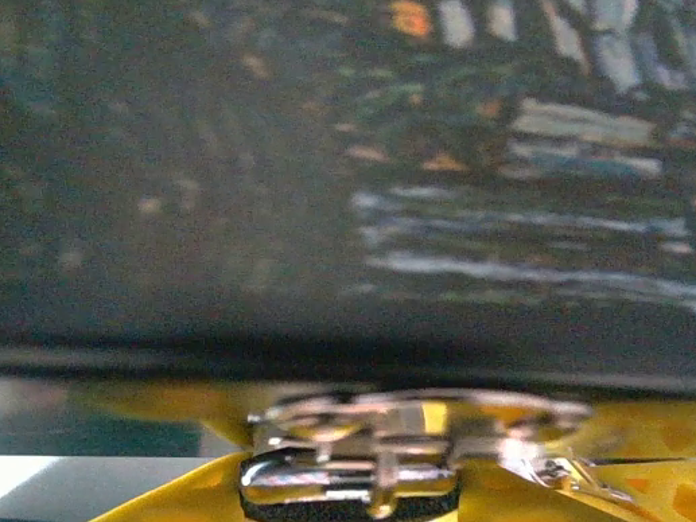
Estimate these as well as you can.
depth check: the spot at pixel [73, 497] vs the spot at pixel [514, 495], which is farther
the spot at pixel [73, 497]
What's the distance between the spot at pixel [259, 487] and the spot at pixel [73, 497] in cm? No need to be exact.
~54 cm
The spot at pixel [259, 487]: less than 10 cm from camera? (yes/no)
yes
